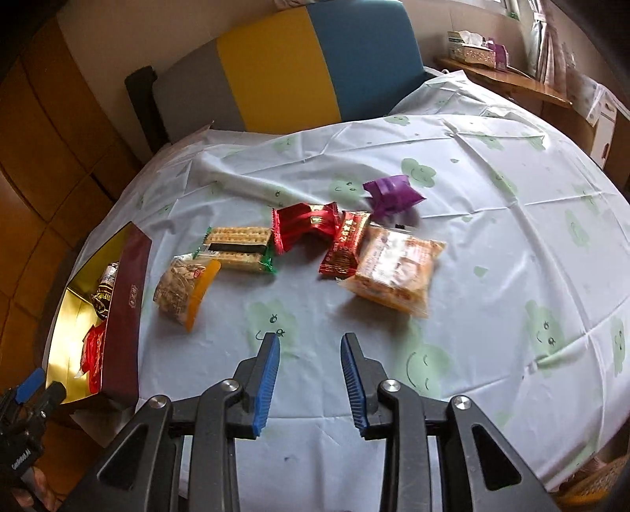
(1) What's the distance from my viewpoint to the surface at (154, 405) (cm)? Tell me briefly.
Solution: The surface at (154, 405) has a depth from the camera of 6.0 cm.
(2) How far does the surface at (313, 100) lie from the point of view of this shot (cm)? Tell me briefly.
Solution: Along the camera's viewing axis, the surface at (313, 100) is 72.8 cm out.
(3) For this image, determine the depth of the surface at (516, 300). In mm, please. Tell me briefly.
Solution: Relative to the camera, the surface at (516, 300) sits at a depth of 148 mm.
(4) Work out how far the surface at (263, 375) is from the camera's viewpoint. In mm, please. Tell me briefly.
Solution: The camera sees the surface at (263, 375) at a depth of 85 mm.
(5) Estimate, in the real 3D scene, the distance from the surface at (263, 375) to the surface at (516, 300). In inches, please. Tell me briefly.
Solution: The surface at (516, 300) lies at a distance from the surface at (263, 375) of about 8.0 in.
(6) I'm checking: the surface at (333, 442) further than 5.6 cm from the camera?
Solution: yes
